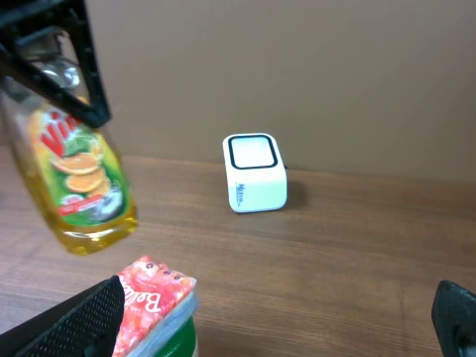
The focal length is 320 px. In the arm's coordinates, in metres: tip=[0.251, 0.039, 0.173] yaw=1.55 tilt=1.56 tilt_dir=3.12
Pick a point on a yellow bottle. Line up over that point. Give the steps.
Yellow bottle: at (64, 154)
Spot straight below the gripper: below the image
Offset right in the image ≈ -0.136 m
Offset up in the image ≈ 0.117 m
Image right, in the arm's axes = (cos(yaw), sin(yaw)) = (cos(1.55), sin(1.55)) = (0.021, 1.000)
Image up, in the arm's axes = (-sin(yaw), cos(yaw)) = (-1.000, 0.021)
Move = offset right * image right + offset up * image up = -0.136 * (0.021, 1.000) + 0.117 * (-1.000, 0.021) = (-0.120, -0.134) m
New position = tip + move = (0.251, 0.039) + (-0.120, -0.134) = (0.131, -0.095) m
Length of the move = sqrt((-0.120)^2 + (-0.134)^2) = 0.180 m
Lined up to begin with (within 0.02 m)? 0.180 >= 0.02, so no
